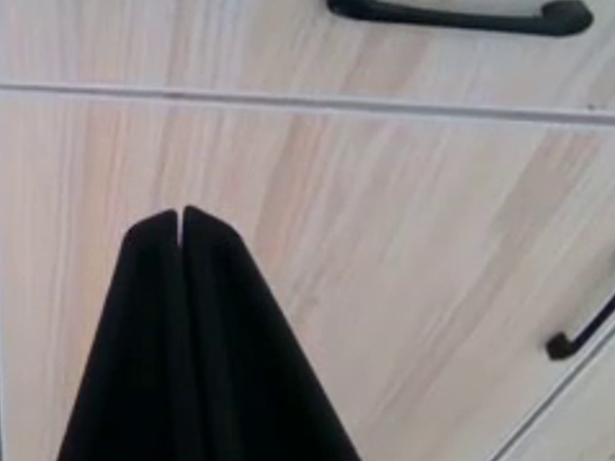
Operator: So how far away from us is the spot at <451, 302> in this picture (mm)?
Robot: approximately 590 mm
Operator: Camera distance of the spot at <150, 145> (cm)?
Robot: approximately 43.8 cm
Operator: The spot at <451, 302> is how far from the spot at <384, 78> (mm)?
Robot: approximately 206 mm
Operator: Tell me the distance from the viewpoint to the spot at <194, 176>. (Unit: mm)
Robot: approximately 459 mm
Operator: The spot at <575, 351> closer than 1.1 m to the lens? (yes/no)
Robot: yes
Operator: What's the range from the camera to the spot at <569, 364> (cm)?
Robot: approximately 67.3 cm
